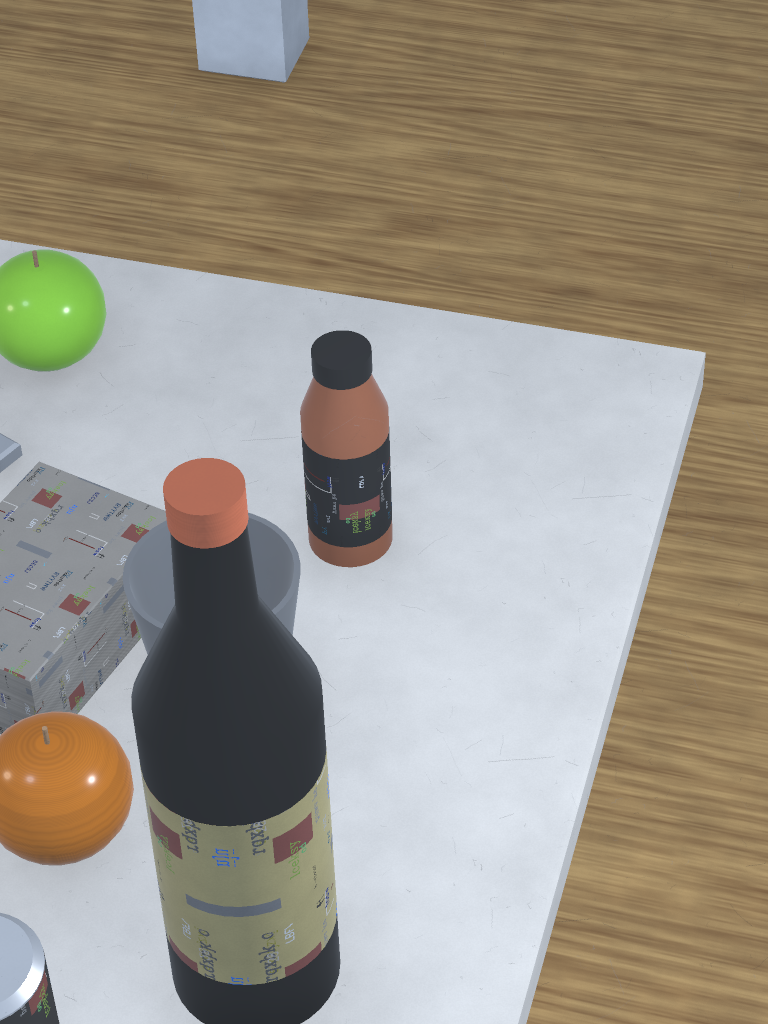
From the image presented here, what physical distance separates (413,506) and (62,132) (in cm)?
165.0

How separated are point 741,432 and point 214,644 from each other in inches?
62.59

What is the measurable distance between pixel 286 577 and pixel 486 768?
13.4cm

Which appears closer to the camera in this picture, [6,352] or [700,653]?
[6,352]

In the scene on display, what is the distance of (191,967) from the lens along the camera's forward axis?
3.393 feet

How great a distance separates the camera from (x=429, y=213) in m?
2.70

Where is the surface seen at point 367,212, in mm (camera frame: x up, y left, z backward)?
(338, 19, -2705)

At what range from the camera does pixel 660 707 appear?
217.6 centimetres

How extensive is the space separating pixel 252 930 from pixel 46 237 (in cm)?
178.4

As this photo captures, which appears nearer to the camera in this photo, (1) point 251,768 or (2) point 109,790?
(1) point 251,768

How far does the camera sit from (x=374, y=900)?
3.631 feet

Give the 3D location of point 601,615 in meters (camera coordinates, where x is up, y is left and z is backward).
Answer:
(-0.053, -0.111, -1.230)

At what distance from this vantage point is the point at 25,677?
1136mm

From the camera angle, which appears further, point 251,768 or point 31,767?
point 31,767

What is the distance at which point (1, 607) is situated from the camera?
1.17 m

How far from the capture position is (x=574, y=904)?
2.02 meters

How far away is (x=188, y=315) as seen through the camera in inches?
55.41

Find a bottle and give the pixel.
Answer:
[235,775]
